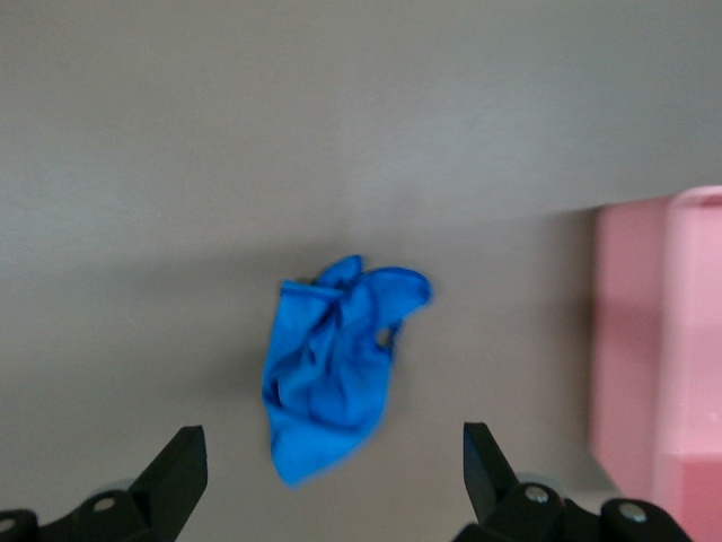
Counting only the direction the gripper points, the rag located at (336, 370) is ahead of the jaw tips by 6 inches.
